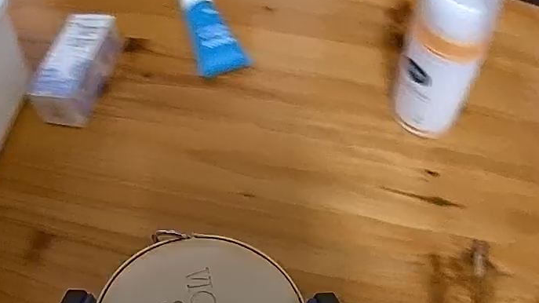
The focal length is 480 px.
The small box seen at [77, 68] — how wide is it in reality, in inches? ~2.0 inches
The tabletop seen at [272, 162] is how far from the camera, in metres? ~0.304 metres
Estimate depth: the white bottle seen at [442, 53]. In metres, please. ~0.242 metres
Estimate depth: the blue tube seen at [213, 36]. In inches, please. ~13.7 inches
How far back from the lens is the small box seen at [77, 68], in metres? ~0.319 metres
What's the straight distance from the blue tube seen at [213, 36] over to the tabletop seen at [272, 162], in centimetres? ~11.2 centimetres
